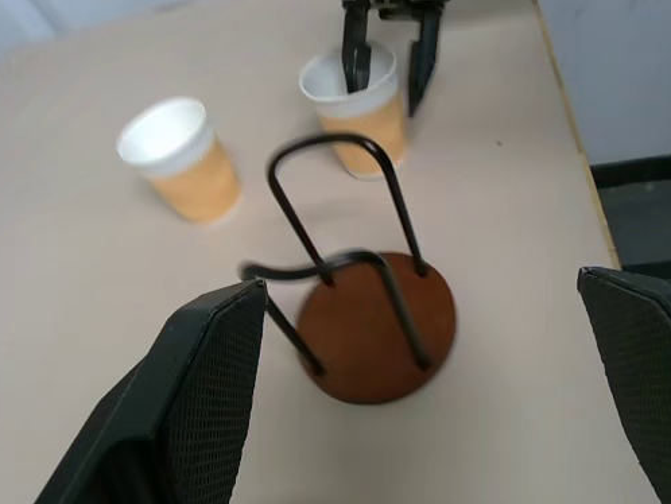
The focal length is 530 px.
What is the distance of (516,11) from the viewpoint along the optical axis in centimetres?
46.0

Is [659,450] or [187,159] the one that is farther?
[187,159]

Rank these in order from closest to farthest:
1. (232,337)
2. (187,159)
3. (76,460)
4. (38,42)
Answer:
(76,460)
(232,337)
(187,159)
(38,42)

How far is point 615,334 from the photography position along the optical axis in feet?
0.297

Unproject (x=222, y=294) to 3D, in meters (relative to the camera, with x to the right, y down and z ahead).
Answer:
(-0.019, 0.007, 0.092)

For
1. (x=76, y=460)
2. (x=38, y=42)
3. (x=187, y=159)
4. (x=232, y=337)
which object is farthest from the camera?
(x=38, y=42)

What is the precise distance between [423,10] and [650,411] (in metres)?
0.328

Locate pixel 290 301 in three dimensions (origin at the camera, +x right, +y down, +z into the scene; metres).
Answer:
(-0.030, 0.033, 0.359)

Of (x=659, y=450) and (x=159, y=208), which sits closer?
(x=659, y=450)

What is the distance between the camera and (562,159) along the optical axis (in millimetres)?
359

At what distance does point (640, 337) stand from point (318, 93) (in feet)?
1.109

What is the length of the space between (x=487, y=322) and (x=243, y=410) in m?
0.245

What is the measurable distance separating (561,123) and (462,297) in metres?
0.158

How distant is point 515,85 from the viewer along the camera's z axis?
0.411 m

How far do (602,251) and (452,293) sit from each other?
3.73 inches

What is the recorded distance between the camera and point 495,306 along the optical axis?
315mm

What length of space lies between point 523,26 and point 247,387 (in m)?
0.455

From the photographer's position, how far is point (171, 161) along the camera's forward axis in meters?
0.382

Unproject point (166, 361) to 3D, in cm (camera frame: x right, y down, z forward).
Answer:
(-2.2, 1.5, 7.2)

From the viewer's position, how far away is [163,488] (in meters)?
0.065

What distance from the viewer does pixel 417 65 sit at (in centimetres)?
35.9

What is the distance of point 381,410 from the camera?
0.299 meters

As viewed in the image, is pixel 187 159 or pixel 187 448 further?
pixel 187 159
